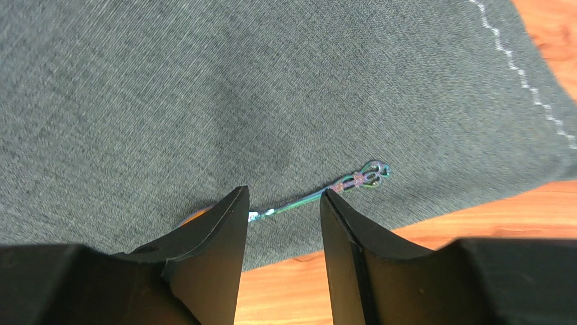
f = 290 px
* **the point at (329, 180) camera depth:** 20.6 cm
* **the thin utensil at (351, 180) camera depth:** 20.9 cm
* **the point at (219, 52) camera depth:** 16.1 cm
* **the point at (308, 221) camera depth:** 20.5 cm
